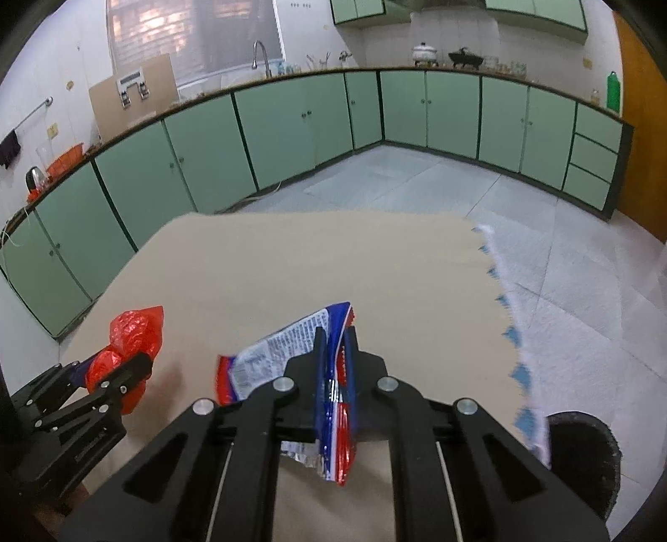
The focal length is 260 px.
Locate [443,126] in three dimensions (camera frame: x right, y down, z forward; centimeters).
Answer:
(85.5, -112.3, 164.2)

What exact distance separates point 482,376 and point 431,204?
1275 mm

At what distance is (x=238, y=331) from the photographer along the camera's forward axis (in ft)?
0.728

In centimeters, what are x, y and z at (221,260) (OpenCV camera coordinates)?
(-14.4, -1.3, 30.6)

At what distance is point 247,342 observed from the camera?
0.694 ft

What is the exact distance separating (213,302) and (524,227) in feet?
4.526

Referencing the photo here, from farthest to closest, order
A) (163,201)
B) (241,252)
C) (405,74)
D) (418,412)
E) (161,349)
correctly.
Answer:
(405,74) > (163,201) > (241,252) > (161,349) > (418,412)

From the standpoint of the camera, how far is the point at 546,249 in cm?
90.0

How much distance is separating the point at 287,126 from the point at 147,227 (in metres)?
1.046

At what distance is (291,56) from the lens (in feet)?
5.219

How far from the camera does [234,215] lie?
0.395 metres

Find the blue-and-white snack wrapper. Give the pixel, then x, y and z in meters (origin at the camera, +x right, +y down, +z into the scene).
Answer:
[274,356], at (-0.033, 0.048, 0.137)

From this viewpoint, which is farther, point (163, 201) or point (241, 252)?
point (163, 201)

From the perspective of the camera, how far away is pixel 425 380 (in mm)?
164

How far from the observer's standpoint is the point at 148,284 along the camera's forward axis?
0.296 m

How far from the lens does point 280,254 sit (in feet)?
0.972

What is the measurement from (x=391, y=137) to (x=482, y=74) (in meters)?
1.058

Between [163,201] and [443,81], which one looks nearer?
[163,201]
